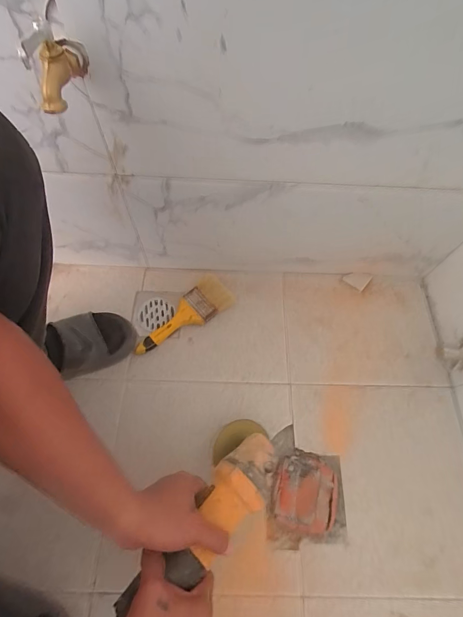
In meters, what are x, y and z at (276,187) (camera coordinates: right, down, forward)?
(0.067, -0.184, 0.493)

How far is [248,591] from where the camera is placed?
1.630 feet

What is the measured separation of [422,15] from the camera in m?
0.344

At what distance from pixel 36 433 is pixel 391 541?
1.735 ft

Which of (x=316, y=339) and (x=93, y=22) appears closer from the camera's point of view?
(x=93, y=22)

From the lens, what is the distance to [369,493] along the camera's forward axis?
55.1 centimetres

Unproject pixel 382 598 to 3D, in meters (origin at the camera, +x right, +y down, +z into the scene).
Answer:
(0.216, 0.411, 0.496)

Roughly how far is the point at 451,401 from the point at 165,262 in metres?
0.606

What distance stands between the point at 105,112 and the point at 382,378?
61.2 cm

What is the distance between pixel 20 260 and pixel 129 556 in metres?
0.455

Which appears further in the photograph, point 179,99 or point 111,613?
point 111,613

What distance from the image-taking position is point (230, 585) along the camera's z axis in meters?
0.498

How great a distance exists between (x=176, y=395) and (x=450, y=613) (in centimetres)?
50.5

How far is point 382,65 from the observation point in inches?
16.39

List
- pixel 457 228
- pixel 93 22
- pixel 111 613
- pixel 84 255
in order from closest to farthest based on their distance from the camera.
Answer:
1. pixel 93 22
2. pixel 111 613
3. pixel 457 228
4. pixel 84 255

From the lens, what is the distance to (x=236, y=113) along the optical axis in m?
0.398

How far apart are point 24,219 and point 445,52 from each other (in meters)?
0.511

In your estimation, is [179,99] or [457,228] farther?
[457,228]

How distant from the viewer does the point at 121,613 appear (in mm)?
373

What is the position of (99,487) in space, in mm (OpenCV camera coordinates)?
(-130, 175, 337)

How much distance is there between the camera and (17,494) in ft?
1.757

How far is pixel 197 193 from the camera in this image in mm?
508

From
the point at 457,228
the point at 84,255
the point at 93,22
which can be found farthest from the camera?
the point at 84,255
